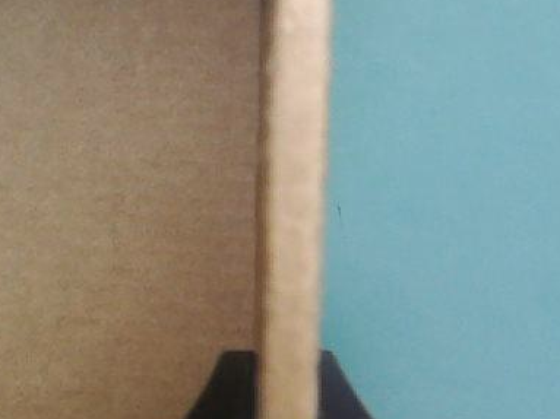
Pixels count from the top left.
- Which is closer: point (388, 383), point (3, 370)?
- point (3, 370)
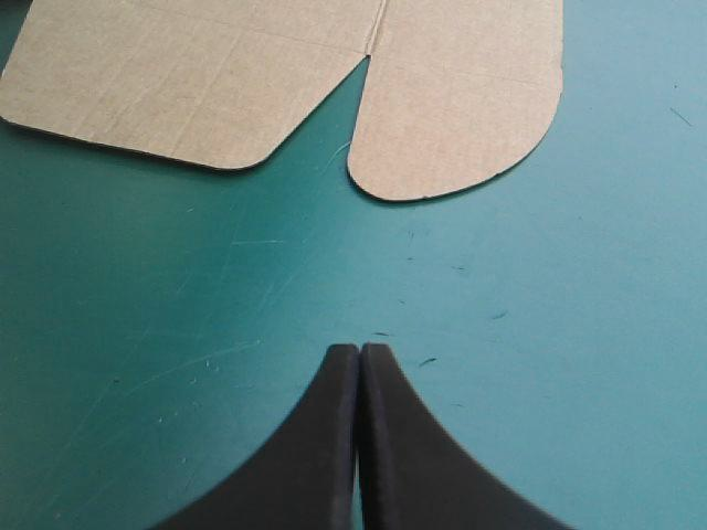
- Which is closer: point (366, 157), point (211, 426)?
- point (211, 426)
